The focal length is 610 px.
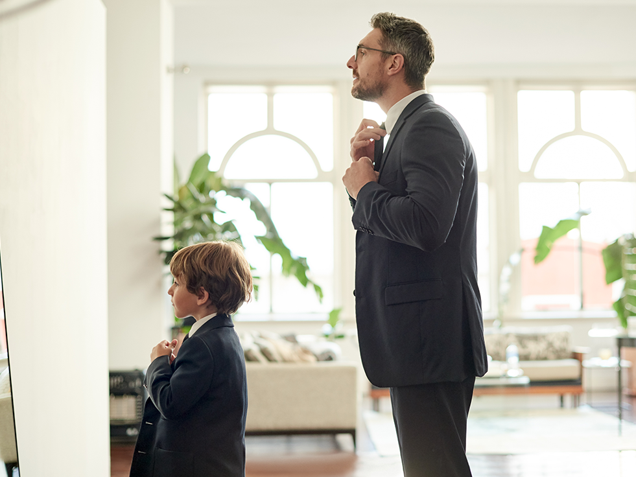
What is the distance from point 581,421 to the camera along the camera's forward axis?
5099mm

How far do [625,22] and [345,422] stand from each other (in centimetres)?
493

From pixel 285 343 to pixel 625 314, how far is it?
3355mm

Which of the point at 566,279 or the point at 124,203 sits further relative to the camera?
the point at 566,279

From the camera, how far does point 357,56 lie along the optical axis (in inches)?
58.0

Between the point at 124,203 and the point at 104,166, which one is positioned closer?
the point at 104,166

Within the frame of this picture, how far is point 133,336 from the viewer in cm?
449

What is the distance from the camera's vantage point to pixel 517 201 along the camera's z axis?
763 cm

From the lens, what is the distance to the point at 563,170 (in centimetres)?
786

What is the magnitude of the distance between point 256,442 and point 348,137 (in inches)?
171

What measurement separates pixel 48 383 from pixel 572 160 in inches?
296

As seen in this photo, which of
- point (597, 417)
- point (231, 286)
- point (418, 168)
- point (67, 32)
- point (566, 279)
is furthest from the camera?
point (566, 279)

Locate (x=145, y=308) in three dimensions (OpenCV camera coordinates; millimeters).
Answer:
(-1275, 515, 4520)

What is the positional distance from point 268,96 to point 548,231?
12.3ft

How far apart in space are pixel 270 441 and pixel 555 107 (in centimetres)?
577

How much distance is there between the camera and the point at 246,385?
1448mm

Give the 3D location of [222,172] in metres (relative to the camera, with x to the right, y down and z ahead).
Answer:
(-1.19, -0.83, 7.65)

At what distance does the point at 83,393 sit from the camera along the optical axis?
85.0 inches

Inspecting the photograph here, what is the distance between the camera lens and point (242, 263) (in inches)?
58.5

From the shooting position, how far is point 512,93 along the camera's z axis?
25.2ft

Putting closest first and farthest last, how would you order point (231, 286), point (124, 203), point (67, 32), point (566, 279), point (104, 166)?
point (231, 286)
point (67, 32)
point (104, 166)
point (124, 203)
point (566, 279)

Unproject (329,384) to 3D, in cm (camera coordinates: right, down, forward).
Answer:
(7, 99, 414)

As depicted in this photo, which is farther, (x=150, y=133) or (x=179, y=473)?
(x=150, y=133)
